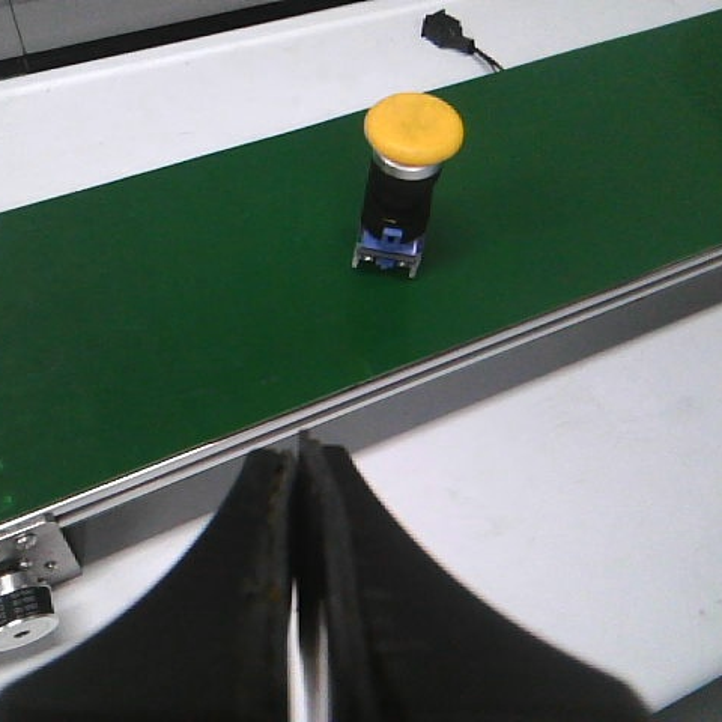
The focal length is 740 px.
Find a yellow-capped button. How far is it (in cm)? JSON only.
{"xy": [414, 128], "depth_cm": 26.9}
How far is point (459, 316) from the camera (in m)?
0.32
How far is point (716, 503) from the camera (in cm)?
35.4
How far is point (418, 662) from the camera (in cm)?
6.3
